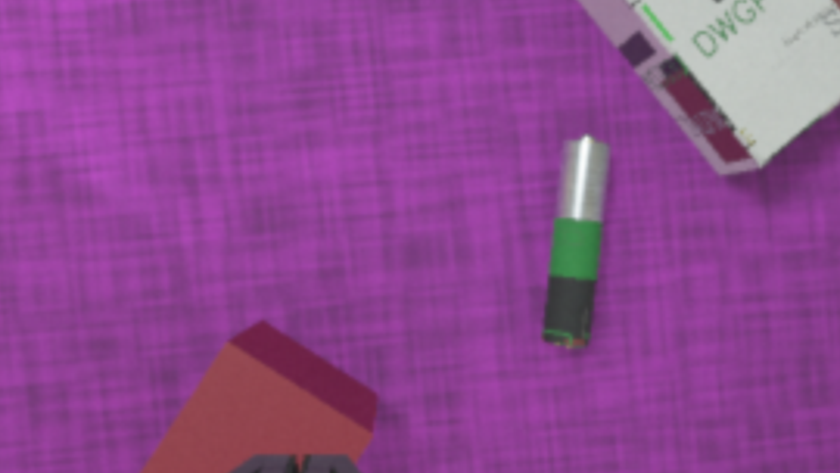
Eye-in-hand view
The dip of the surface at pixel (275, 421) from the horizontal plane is 0 deg.
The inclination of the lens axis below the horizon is 89 deg.
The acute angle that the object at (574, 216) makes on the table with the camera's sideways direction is 84 deg.
